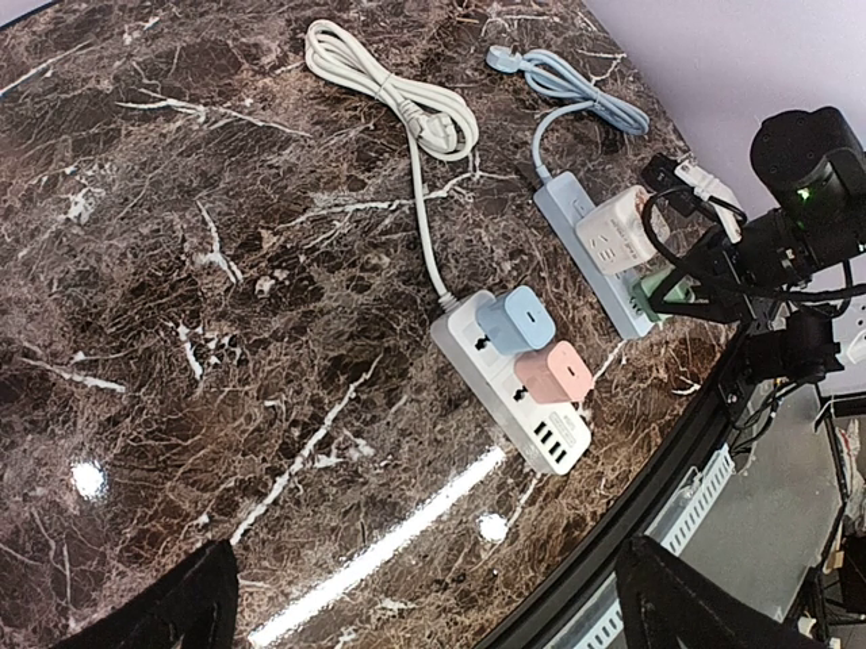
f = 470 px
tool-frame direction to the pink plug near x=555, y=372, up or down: down
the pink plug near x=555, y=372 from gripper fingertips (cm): 23.3
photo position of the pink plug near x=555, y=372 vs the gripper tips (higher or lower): higher
